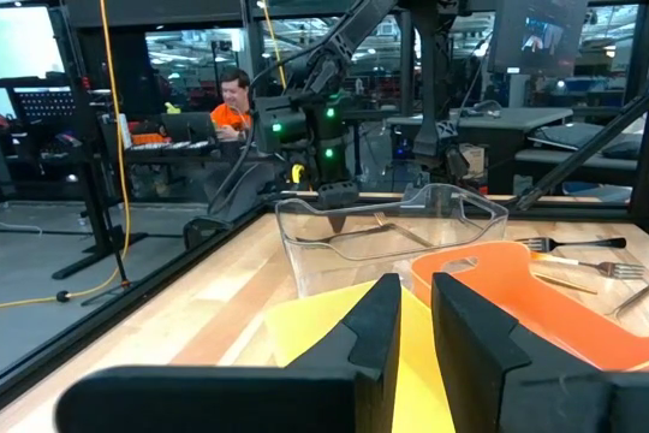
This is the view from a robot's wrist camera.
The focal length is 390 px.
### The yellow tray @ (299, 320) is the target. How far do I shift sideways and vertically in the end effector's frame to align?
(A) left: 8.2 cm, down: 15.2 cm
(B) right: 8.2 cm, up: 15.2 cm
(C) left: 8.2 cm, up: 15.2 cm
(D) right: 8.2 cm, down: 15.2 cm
(A)

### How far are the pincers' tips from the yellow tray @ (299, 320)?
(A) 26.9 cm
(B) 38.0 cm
(A)

